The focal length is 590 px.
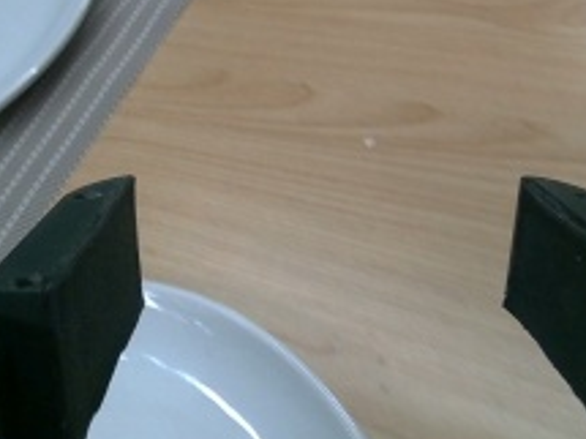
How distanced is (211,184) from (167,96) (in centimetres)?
5.6

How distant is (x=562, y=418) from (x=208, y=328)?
96mm

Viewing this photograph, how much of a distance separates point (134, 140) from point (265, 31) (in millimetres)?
76

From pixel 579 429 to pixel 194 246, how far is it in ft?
0.42

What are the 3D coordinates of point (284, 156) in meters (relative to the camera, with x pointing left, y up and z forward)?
(0.003, 0.024, 0.222)

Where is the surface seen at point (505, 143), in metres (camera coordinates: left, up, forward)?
(-0.072, 0.026, 0.202)

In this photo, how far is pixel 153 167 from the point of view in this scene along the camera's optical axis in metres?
0.23

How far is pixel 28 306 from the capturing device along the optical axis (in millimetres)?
67

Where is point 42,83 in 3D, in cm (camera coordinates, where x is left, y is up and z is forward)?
(12.2, 6.6, 28.1)

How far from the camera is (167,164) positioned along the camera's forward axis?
23.3 centimetres

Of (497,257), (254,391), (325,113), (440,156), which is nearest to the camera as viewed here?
(254,391)

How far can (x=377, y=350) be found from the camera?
0.581 ft

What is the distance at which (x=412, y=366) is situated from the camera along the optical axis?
17.2 cm

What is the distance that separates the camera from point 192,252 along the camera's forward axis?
21.0 cm

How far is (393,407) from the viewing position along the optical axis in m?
0.17

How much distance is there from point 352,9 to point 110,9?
130 mm

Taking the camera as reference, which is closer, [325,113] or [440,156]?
[440,156]

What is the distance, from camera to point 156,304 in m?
0.18

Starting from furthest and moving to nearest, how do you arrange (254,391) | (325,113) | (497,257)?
(325,113) > (497,257) > (254,391)

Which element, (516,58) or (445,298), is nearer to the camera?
(445,298)

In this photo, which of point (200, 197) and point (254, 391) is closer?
point (254, 391)

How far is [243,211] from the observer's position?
213 mm
